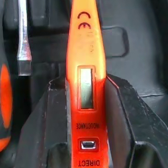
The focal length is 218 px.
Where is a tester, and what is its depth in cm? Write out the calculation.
Position in the image: (81, 75)
Edge pixels: (67, 67), (105, 66)
Apparent size = sqrt((105 - 67)^2 + (67 - 66)^2) = 38 px
Actual size ≈ 1.6 cm
Depth = focal length * actual size / apparent size = 218 * 1.6 / 38 = 9.2 cm
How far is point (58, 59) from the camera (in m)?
0.128
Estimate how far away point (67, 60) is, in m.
0.091
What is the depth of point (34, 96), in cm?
11.9
